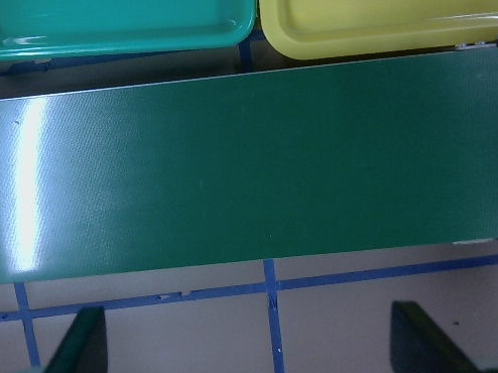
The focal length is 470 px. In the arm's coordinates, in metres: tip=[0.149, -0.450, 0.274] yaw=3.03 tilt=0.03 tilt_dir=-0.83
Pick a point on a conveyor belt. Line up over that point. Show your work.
Conveyor belt: at (209, 175)
Where the gripper would land: (233, 195)
Gap right in the image ≈ -0.019 m
Gap up in the image ≈ 0.016 m
Image right, in the arm's axes = (cos(yaw), sin(yaw)) = (cos(3.03), sin(3.03)) = (-0.994, 0.111)
Image up, in the arm's axes = (-sin(yaw), cos(yaw)) = (-0.111, -0.994)
Move = gap right × image right + gap up × image up = -0.019 × (-0.994, 0.111) + 0.016 × (-0.111, -0.994) = (0.017, -0.018) m
New position = tip + move = (0.149, -0.450) + (0.017, -0.018) = (0.166, -0.468) m
Length of the move = √(0.017² + (-0.018)²) = 0.025 m
Lined up already (within 0.02 m)? 0.025 ≥ 0.02, so no
